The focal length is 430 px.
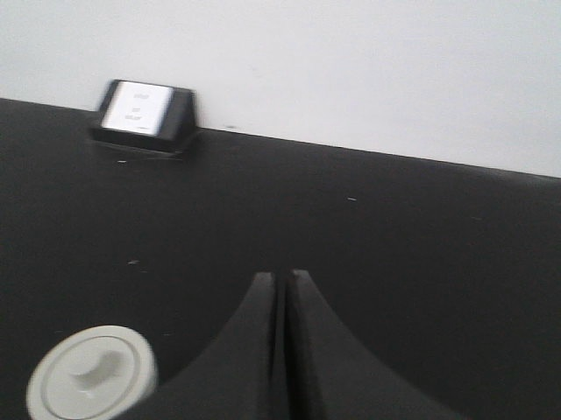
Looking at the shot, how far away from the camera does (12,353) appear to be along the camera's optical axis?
0.396 meters

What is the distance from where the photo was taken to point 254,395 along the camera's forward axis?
64mm

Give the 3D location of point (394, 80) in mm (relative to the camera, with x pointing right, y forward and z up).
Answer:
(158, 607, 159)

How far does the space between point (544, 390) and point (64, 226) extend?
530 millimetres

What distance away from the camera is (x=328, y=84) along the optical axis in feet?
2.082

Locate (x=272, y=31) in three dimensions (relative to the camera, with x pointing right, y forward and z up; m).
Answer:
(-0.012, 0.607, 0.229)

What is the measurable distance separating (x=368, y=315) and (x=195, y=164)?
34.1cm

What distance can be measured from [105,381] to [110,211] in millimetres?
304

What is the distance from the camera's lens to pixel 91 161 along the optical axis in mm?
648

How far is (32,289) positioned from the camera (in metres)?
0.455

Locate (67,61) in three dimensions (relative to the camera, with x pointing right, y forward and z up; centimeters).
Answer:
(-35.2, 72.8, 22.2)

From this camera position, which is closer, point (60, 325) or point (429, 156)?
point (60, 325)

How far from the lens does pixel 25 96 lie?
795 millimetres

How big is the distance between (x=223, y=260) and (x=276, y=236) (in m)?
0.071

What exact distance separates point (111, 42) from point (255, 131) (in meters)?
0.261

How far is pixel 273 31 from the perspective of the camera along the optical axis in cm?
60.7

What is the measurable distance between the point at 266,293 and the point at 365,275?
15.29 inches

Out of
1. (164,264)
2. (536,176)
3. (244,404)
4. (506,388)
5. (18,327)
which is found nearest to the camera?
(244,404)

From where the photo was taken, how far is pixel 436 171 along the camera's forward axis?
25.16 inches

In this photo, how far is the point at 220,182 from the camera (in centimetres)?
61.0

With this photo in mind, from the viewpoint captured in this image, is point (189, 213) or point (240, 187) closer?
point (189, 213)

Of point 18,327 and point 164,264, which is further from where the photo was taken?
point 164,264

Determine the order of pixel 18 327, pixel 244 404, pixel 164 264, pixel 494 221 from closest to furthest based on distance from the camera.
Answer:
pixel 244 404
pixel 18 327
pixel 164 264
pixel 494 221
